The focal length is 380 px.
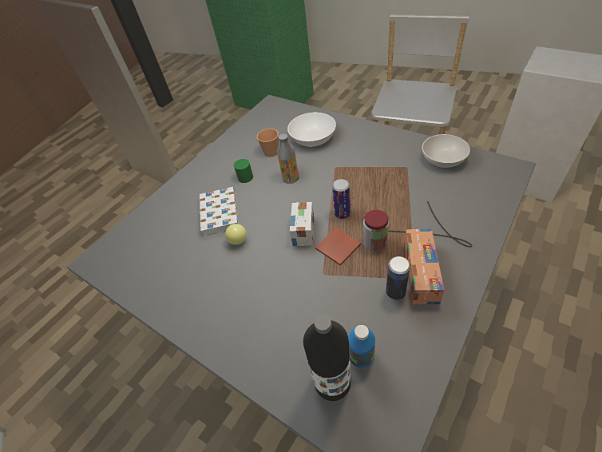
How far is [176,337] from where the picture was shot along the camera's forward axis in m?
1.03

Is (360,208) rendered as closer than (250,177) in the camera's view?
Yes

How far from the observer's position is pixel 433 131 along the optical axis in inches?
108.23

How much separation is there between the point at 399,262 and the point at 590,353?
4.294ft

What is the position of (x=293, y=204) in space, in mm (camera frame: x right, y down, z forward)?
(-24, -68, 1199)

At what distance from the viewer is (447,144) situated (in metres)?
1.38

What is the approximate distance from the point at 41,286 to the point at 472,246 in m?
2.35

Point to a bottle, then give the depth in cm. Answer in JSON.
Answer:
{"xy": [287, 160], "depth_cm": 129.4}

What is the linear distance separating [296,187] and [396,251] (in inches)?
17.17

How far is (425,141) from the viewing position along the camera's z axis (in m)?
1.36

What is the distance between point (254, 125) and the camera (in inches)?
64.65

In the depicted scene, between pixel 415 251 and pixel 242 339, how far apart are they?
523 mm

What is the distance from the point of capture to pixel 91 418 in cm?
171.7

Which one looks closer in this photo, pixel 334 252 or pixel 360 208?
pixel 334 252

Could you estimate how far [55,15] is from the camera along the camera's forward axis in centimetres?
196.5

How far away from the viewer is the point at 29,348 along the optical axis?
198.6 cm

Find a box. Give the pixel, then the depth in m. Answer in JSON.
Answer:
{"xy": [302, 224], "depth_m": 1.143}

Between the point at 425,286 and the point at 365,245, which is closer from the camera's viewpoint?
the point at 425,286

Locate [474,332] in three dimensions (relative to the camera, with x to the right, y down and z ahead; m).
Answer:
(0.805, 0.493, 1.764)

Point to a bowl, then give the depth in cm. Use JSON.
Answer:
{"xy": [311, 128], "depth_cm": 155.9}
